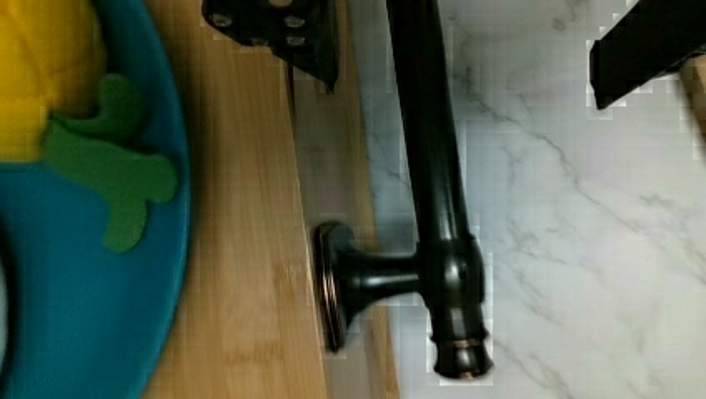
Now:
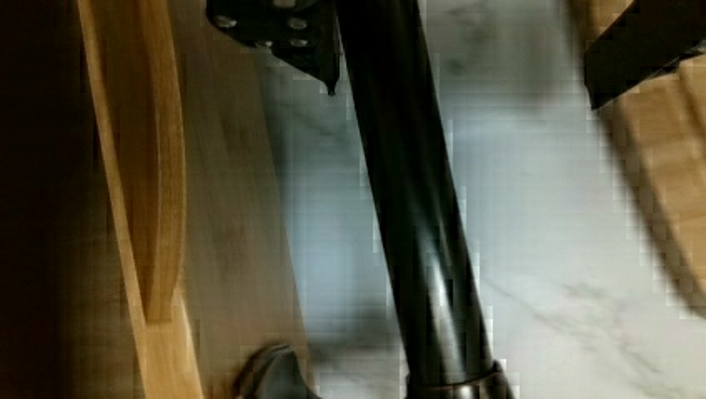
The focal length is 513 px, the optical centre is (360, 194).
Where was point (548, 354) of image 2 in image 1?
[625, 249]
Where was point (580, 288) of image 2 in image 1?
[655, 200]
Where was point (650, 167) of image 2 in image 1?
out of view
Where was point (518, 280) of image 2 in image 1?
[606, 192]
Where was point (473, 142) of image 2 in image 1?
[576, 85]
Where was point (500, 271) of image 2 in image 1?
[591, 185]
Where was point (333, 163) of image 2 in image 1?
[465, 101]
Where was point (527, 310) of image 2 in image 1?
[611, 215]
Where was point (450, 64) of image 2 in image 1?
[561, 24]
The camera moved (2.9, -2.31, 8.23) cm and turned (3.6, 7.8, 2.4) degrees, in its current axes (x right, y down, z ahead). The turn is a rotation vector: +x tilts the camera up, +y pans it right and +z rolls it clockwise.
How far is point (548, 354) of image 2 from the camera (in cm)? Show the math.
In image 1: (625, 249)
Lens distortion: small
Without the rotation = (625, 249) rotated by (-3.6, -7.8, -2.4) degrees = (546, 269)
Disparity in y = 269 - 354 = -85 px
Pixels from centre = 269 - 194 = 75 px
Depth = (focal length × move down - pixels from centre × move ahead) / disparity = (513 × (-2.31) - 75 × 8.23) / (-85) = (-1185.03 - 617.25) / (-85) = -1802.28 / (-85) = 21.2 cm
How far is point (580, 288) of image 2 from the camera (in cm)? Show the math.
In image 1: (655, 200)
Lens distortion: small
Without the rotation = (655, 200) rotated by (-3.6, -7.8, -2.4) degrees = (569, 221)
Disparity in y = 221 - 288 = -67 px
Pixels from centre = 221 - 194 = 27 px
Depth = (focal length × move down - pixels from centre × move ahead) / disparity = (513 × (-2.31) - 27 × 8.23) / (-67) = (-1185.03 - 222.21) / (-67) = -1407.24 / (-67) = 21.0 cm
